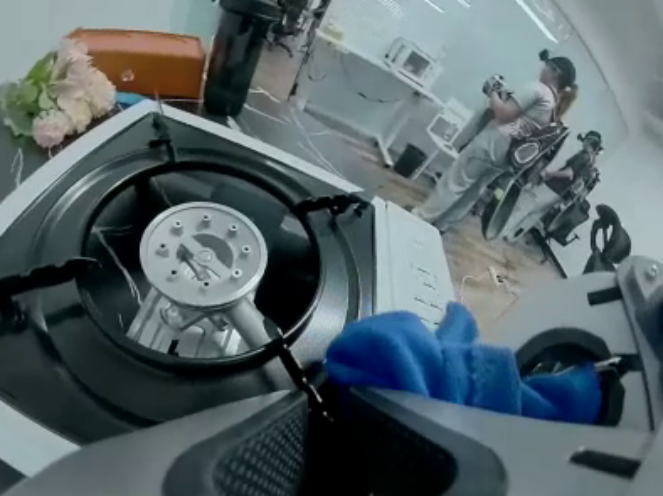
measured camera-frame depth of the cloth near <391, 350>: 0.09 meters
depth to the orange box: 0.29 meters
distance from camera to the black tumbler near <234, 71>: 0.32 meters
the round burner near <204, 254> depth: 0.13 meters
